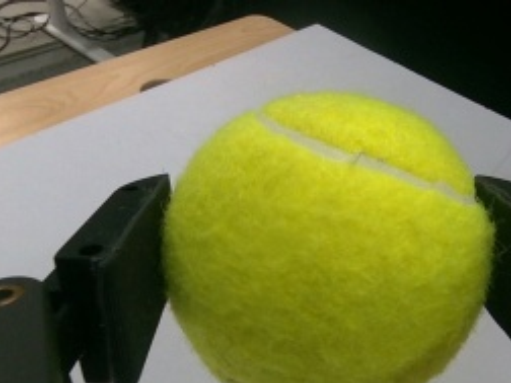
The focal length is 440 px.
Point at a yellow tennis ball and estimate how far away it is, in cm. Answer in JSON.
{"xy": [323, 248], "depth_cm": 7.5}
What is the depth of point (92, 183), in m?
0.328
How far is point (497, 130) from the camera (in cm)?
48.3
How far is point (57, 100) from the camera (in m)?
0.427
